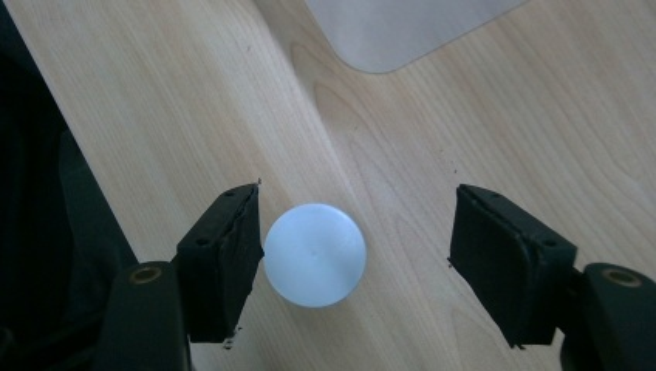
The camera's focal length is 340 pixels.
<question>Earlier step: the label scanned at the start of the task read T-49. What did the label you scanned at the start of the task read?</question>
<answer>It read T-49.</answer>
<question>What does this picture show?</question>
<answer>It shows an open black gripper above a wood-grain surface, with a round white object between its fingers.</answer>
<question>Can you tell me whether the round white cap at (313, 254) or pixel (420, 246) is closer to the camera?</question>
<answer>the round white cap at (313, 254)</answer>
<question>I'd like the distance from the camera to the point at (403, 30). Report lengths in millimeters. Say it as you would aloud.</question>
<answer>two hundred two millimetres</answer>
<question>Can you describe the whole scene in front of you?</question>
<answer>A light wood-grain surface fills most of the view, with a round white object resting on it between two black gripper fingers. A grey flat item with a rounded corner lies at the top. The left side of the view, past the edge of the surface, is very dark.</answer>
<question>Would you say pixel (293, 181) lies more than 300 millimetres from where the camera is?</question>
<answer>no</answer>
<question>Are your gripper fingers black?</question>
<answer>Yes, they are black.</answer>
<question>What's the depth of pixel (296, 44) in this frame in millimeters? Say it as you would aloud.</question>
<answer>one hundred ninety-nine millimetres</answer>
